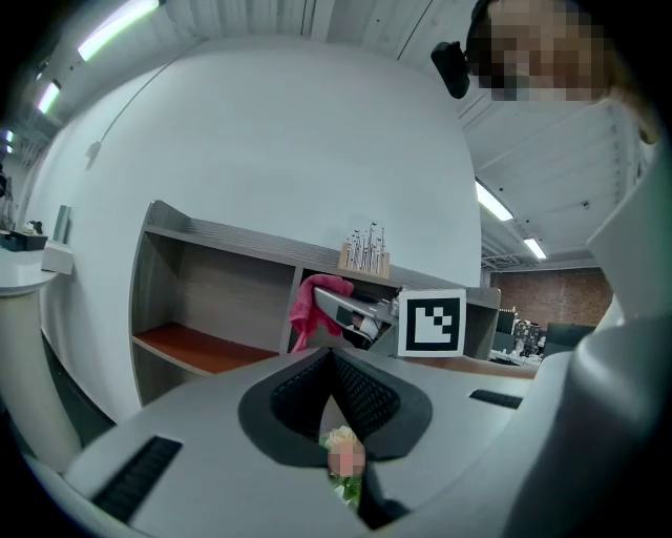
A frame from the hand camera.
depth of the surface at (208, 221)
Answer in centimeters. -> 31.4
Where along the depth axis is the surface at (319, 187), counting from the camera? Answer in centimeters. -> 37.9
hey which is further back, the surface at (422, 244) or the surface at (248, 322) -> surface at (422, 244)
Is the surface at (405, 322) set back farther from the camera than the surface at (263, 198)? Return a boolean. -> false
What's the distance from my viewpoint to the surface at (442, 239)? Answer in centimeters. -> 45.8
